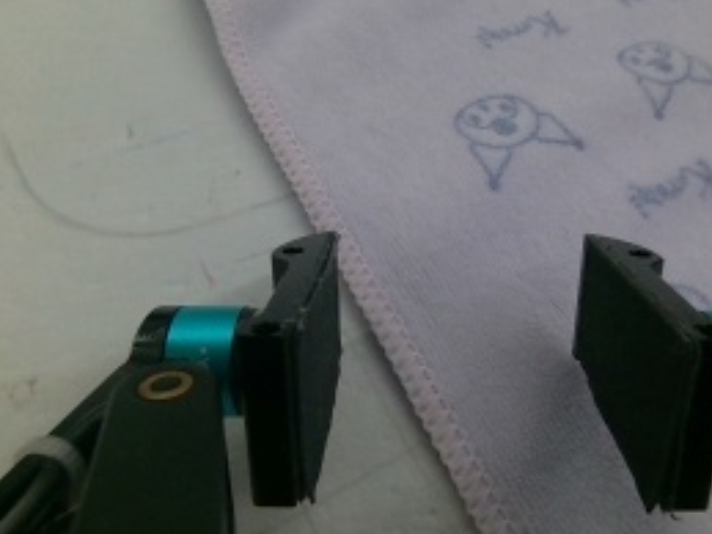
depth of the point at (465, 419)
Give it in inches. 4.1 inches
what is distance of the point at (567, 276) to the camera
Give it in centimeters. 12.2 centimeters
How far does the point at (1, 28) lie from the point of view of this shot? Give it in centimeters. 14.4 centimeters
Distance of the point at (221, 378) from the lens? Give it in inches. 3.0 inches
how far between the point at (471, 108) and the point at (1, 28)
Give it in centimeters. 11.2 centimeters
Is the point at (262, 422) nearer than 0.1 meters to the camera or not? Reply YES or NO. YES
